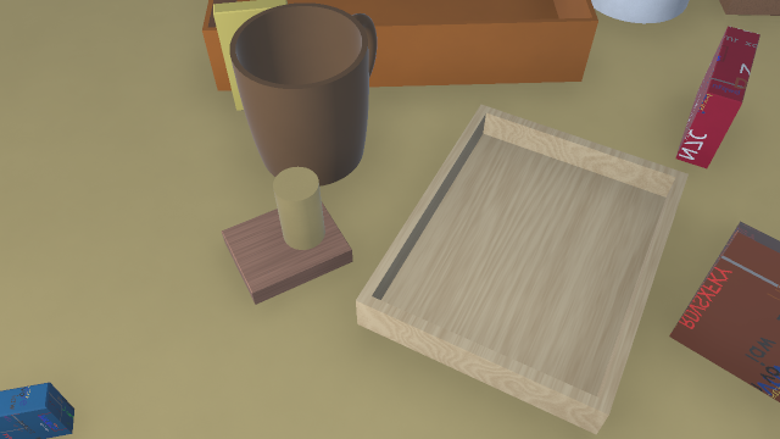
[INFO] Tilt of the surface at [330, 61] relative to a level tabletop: 88 degrees
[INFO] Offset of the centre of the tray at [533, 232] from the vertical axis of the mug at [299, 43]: 7 inches
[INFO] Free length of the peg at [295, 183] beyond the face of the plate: 2 inches
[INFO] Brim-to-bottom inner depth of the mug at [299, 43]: 4 inches
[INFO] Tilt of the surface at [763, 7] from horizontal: 89 degrees
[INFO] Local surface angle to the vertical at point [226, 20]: 0 degrees
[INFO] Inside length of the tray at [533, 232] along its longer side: 7 inches
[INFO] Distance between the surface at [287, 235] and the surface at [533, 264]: 6 inches
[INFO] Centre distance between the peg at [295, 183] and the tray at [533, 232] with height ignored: 6 inches
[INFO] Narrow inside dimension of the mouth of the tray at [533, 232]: 5 inches
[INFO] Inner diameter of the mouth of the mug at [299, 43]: 3 inches
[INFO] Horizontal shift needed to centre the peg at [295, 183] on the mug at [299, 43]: 4 inches
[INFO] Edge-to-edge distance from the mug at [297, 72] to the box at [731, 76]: 9 inches
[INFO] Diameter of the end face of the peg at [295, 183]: 1 inch
